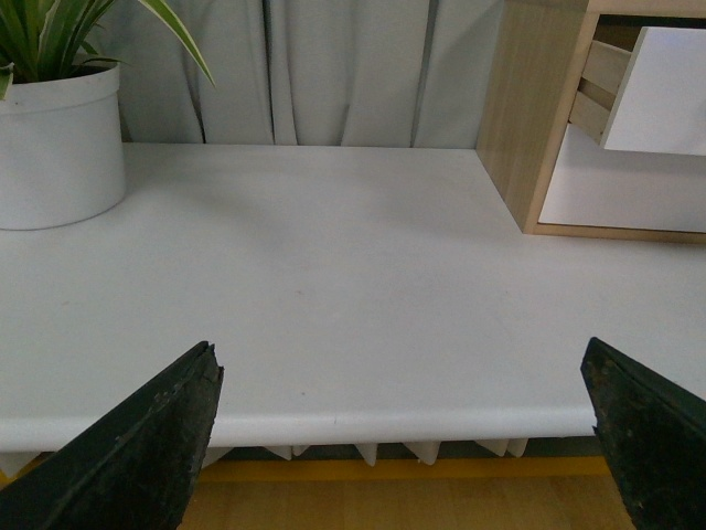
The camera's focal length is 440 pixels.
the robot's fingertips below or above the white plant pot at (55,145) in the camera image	below
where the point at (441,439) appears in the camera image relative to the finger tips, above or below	below
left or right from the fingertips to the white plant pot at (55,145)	left
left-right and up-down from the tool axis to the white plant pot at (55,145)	28 cm to the left, 3 cm down
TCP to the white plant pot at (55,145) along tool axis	32 cm
